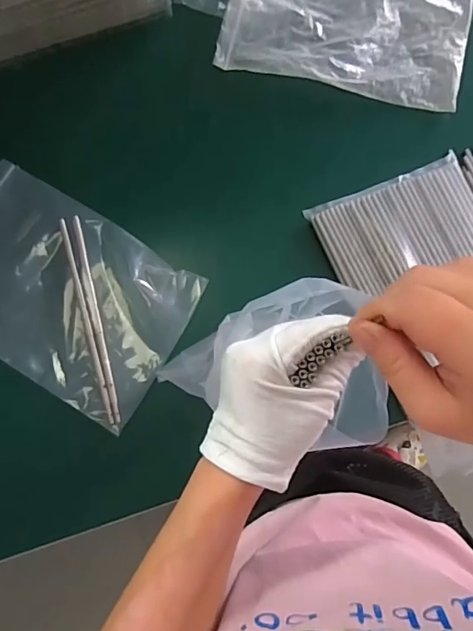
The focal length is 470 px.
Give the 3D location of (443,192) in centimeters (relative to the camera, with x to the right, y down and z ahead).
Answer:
(23.2, -13.7, 55.6)

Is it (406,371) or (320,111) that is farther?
(320,111)

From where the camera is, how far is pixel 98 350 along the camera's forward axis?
51.2 centimetres

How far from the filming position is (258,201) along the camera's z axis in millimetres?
573

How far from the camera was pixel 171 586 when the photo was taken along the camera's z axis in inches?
10.61

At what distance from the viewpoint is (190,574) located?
0.273 meters

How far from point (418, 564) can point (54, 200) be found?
0.508m

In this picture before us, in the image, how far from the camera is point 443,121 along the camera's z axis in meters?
0.590

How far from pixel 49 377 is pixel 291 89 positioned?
0.435 m

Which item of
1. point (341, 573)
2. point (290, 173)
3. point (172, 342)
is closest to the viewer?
point (341, 573)

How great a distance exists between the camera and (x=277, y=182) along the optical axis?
57.5cm

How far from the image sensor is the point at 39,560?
1.377 meters

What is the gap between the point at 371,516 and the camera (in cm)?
38.8

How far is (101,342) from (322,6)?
0.487m

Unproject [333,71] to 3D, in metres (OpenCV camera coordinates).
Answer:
(0.113, -0.288, 0.581)

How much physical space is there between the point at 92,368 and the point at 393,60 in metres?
0.511

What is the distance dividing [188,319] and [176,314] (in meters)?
0.014

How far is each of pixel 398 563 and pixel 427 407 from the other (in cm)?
15.1

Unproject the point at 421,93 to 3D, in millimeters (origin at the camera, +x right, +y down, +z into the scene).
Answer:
(217, -262, 587)

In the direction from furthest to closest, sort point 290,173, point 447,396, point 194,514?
point 290,173 > point 194,514 > point 447,396

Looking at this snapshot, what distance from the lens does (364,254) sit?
0.541 m

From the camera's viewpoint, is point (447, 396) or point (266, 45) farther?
point (266, 45)

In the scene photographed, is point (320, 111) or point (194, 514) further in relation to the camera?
point (320, 111)
